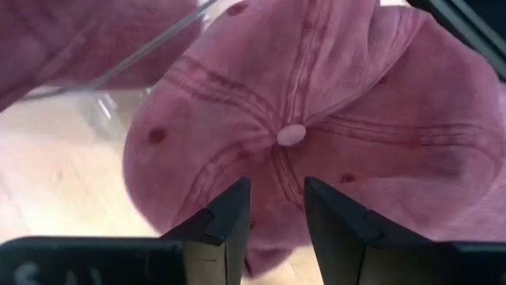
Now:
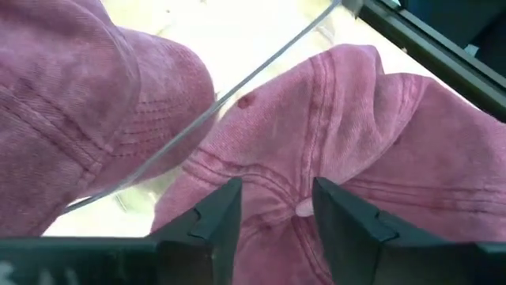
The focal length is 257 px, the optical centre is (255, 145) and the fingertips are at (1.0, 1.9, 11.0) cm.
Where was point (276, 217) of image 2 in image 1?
[256, 145]
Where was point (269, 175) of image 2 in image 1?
[254, 99]
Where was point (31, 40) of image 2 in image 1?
out of view
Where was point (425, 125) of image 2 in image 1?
[414, 64]
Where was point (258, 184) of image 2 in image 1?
[241, 108]
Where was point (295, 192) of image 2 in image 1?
[278, 118]
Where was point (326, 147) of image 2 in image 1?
[314, 70]
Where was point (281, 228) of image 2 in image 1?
[260, 157]
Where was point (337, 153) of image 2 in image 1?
[326, 78]
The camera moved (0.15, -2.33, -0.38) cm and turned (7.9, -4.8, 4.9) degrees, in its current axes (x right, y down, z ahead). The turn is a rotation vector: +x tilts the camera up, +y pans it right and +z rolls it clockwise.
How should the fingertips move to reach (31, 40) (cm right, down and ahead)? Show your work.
In image 1: out of view, so can't triangulate
Depth ≈ 9.3 cm
Right of the camera ≈ -8.3 cm
Down from the camera ≈ -3.9 cm
From the fingertips = (right, down, depth) - fingertips = (-8.3, -3.9, 9.3) - (1.0, 1.9, 11.0) = (-9.3, -5.8, -1.7) cm
Would closing now pinch that exact spot? no
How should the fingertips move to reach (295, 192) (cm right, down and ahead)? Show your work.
In image 1: (278, 118)
Lens distortion: small
With the camera's turn undone = (278, 118) rotated by (-7.9, 4.8, -4.9) degrees = (299, 151)
Parallax in y = 151 - 192 = -41 px
Pixels from centre = 151 - 145 = 6 px
Depth = (focal length · move down - pixels from centre · move ahead) / parallax = (257 · (-2.33) - 6 · (-0.38)) / (-41) = (-598.81 - (-2.28)) / (-41) = -596.53 / (-41) = 14.5 cm
Right of the camera = (x - centre x) · depth / focal length = (295 - 255) · 14.5 / 257 = 2.3 cm
Down from the camera = (y - centre y) · depth / focal length = (192 - 145) · 14.5 / 257 = 2.7 cm
From the fingertips = (right, down, depth) - fingertips = (2.3, 2.7, 14.5) - (1.0, 1.9, 11.0) = (1.3, 0.8, 3.5) cm
Would closing now pinch that exact spot? no
